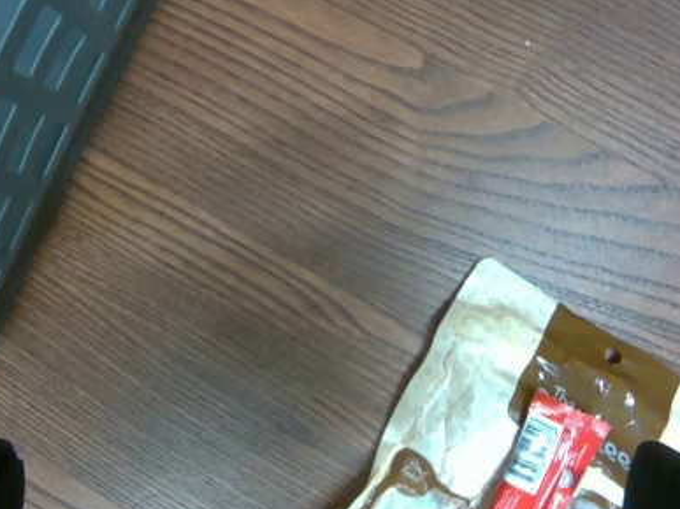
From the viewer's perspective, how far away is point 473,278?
286mm

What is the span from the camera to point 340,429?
0.290 metres

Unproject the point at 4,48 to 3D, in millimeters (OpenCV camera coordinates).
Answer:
(-110, -68, 183)

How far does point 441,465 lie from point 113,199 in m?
0.214

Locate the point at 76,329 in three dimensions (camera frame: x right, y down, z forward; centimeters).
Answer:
(-14.1, 4.0, 29.7)

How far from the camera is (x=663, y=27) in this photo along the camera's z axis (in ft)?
0.937

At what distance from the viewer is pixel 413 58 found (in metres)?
0.291

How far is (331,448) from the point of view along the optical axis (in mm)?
290

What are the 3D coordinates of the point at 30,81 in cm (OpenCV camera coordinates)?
(-11.4, -6.4, 20.7)

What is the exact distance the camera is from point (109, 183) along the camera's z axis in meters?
0.297

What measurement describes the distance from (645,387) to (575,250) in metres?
0.073

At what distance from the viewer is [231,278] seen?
293 mm

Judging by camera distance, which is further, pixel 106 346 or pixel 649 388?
pixel 106 346

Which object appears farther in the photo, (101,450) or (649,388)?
(101,450)

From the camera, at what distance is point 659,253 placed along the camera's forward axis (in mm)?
284

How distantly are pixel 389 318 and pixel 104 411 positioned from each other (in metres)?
0.159

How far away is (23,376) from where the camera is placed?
29.8cm

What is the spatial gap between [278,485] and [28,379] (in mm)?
146

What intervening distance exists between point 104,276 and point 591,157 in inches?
10.04

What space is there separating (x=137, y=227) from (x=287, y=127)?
9.4 centimetres
